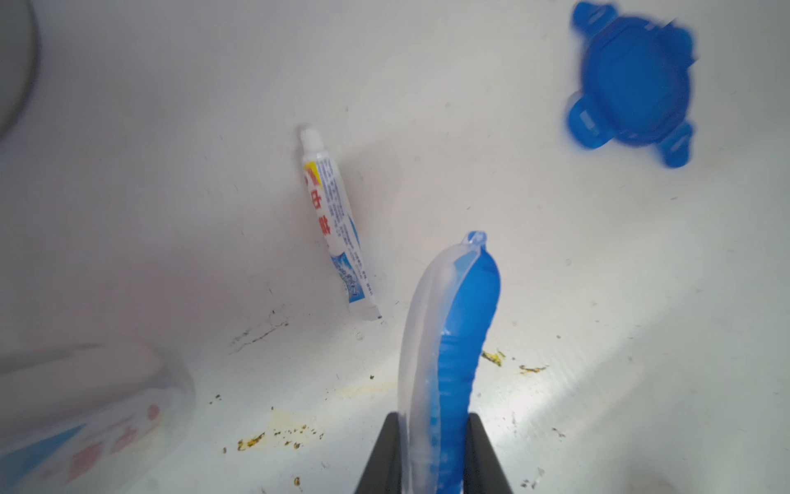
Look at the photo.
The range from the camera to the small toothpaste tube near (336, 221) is 0.160 m.
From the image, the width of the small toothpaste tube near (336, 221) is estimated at 0.019 m.
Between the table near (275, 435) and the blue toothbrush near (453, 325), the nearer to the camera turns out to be the blue toothbrush.
